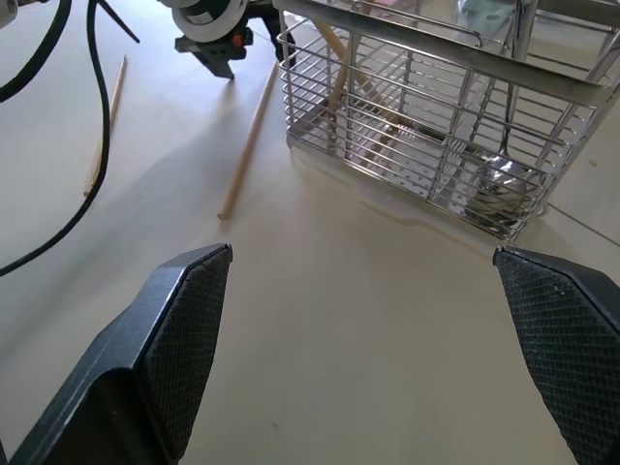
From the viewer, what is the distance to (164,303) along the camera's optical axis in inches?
2.66

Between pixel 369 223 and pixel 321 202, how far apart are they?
0.044 meters

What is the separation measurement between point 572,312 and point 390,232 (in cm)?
22.2

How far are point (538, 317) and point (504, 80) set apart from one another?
0.147 metres

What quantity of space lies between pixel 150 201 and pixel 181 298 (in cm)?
27.6

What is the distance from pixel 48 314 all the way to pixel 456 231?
0.960 feet

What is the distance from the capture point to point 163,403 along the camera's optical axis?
62 mm

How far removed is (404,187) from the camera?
1.038 feet

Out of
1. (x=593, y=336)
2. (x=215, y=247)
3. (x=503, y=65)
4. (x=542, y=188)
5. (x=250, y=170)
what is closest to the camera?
(x=593, y=336)

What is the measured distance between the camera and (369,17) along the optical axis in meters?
0.195

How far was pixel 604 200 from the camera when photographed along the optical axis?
11.90 inches

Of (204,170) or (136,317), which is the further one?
(204,170)

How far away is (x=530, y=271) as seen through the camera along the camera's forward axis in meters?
0.086

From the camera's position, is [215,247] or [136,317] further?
[215,247]

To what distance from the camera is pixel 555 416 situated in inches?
2.94

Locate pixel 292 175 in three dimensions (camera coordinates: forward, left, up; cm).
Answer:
(33.6, 1.2, 5.1)

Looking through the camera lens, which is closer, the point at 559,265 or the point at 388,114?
the point at 559,265

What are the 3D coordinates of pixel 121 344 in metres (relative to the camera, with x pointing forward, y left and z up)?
(0.060, 0.029, -0.018)

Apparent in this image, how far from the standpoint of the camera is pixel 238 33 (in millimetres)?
344

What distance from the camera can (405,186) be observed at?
31.7cm

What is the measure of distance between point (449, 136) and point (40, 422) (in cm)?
24.3

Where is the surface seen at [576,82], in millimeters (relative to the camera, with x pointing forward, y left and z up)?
(168, -121, 67)

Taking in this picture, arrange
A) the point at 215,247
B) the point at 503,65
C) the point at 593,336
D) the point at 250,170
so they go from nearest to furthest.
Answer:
the point at 593,336 → the point at 215,247 → the point at 503,65 → the point at 250,170
